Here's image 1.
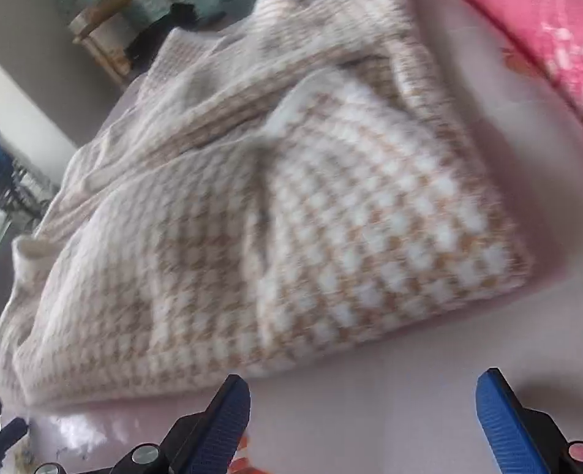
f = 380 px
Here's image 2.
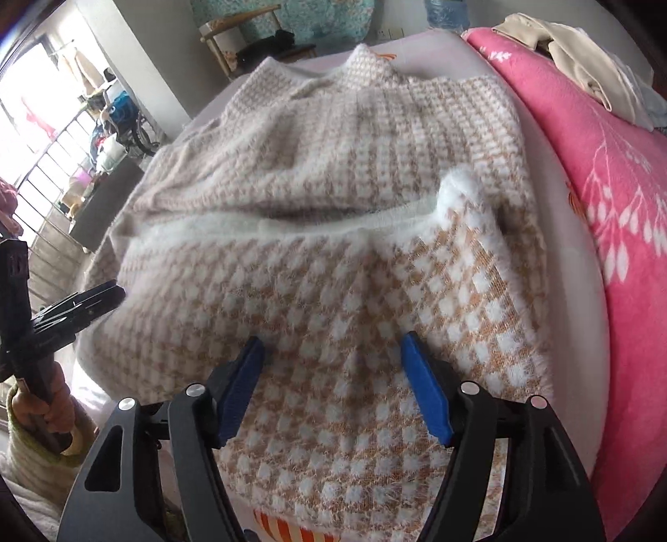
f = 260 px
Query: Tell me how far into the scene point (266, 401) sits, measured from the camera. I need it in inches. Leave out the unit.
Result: 4.7
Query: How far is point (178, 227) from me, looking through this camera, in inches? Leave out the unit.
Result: 7.0
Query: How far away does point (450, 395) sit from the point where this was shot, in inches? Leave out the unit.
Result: 2.8
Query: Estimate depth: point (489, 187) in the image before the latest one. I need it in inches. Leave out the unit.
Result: 5.4
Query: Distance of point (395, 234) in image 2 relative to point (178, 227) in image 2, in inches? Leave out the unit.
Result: 6.5
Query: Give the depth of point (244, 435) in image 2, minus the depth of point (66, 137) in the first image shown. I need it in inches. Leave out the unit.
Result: -52.5
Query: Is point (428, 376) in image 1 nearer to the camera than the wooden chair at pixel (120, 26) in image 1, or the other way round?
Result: point (428, 376) in image 1
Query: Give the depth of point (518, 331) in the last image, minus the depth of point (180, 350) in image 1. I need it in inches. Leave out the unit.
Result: -3.3
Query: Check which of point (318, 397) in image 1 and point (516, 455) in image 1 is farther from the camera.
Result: point (318, 397) in image 1
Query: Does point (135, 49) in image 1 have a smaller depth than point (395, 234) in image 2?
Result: No.
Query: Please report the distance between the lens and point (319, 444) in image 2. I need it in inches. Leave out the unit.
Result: 4.1
